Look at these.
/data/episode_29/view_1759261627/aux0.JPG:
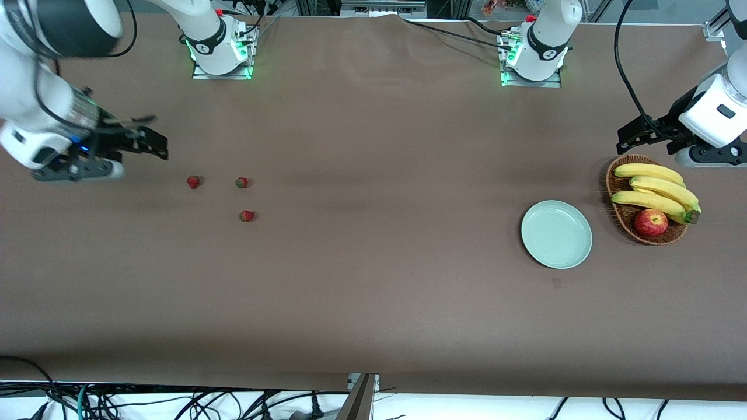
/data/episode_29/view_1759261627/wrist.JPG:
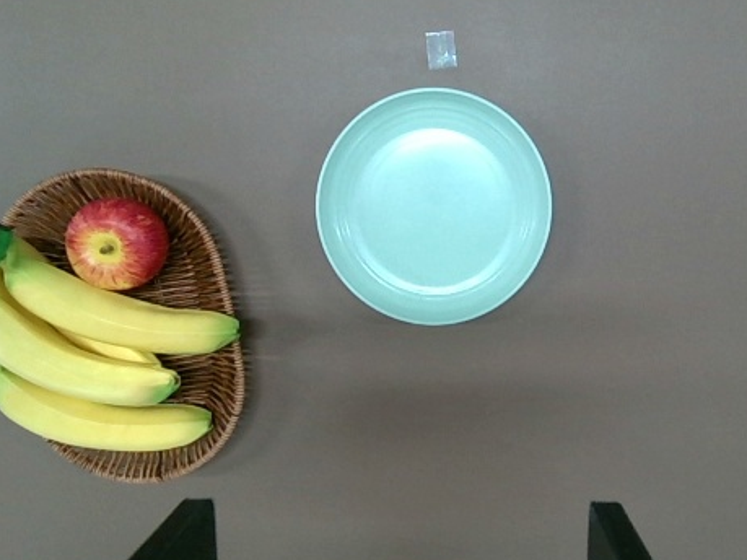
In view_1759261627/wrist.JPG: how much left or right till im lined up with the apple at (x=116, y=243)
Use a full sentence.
Measured left/right from the fingertips, the apple at (x=116, y=243) sits 25 cm to the left.
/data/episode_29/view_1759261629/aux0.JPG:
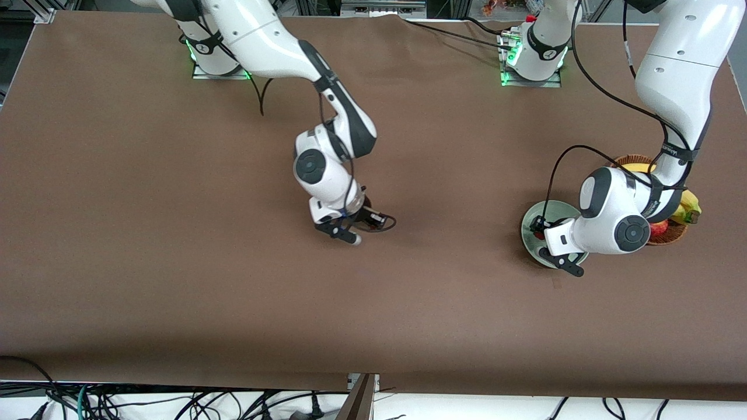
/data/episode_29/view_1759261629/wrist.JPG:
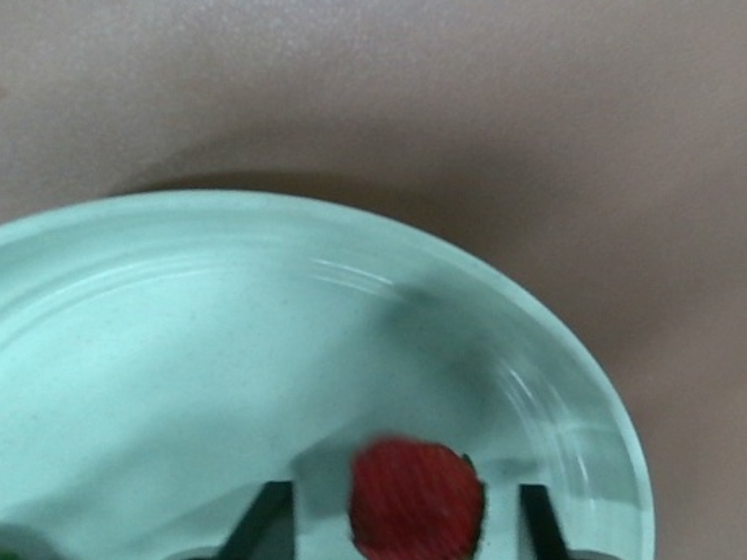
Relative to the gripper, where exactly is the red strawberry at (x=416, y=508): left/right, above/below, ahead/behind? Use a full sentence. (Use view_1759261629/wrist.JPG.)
To land the fingertips on the red strawberry at (x=416, y=508), translate the gripper 0 cm to the right, 1 cm up and 3 cm back.
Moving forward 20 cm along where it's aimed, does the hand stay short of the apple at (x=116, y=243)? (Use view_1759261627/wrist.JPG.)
Yes.
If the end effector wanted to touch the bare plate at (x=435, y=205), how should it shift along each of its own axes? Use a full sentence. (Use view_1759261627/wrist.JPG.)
Seen from the gripper's frame, the fingertips reach the bare plate at (x=435, y=205) by moving 0 cm to the right, 9 cm up and 39 cm forward.
